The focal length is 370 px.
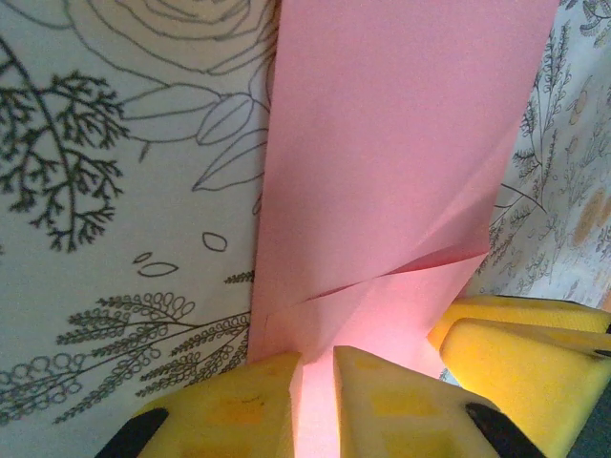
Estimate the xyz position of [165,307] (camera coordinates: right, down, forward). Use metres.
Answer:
(-0.025, 0.013, 0.064)

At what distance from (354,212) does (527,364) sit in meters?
0.063

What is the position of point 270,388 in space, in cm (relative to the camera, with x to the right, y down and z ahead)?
(-0.7, 3.0, 7.0)

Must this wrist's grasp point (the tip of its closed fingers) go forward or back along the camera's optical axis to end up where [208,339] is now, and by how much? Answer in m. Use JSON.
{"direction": "back", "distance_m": 0.022}

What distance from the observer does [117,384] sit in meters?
0.063

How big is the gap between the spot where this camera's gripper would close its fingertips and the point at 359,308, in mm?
19

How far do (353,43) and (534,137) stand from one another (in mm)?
98

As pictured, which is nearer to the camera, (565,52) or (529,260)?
(565,52)

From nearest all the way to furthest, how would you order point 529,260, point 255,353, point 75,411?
point 75,411
point 255,353
point 529,260

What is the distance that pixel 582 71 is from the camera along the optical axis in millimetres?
138

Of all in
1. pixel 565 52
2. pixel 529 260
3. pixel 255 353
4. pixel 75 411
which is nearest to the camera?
pixel 75 411

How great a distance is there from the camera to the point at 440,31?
8.1cm

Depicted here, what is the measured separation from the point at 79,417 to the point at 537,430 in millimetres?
102

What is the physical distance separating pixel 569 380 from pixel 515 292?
10.5 cm

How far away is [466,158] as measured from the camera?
0.351 feet

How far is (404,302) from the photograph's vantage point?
11.5 cm

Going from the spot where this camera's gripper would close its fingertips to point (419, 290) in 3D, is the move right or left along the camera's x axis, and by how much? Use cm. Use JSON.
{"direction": "right", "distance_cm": 3.3}

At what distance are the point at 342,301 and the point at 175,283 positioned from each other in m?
0.045

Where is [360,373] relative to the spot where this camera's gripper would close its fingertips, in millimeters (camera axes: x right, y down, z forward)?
(9, -5, -19)

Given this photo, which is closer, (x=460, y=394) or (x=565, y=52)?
(x=460, y=394)

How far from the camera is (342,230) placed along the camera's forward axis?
84 millimetres

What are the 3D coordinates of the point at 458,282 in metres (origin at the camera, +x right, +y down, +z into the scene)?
(0.054, 0.019, 0.133)

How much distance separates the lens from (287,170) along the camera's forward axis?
0.069m

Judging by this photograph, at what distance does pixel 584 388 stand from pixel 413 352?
0.180 feet

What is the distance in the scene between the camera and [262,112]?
61mm

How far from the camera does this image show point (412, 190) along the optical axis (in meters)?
0.096
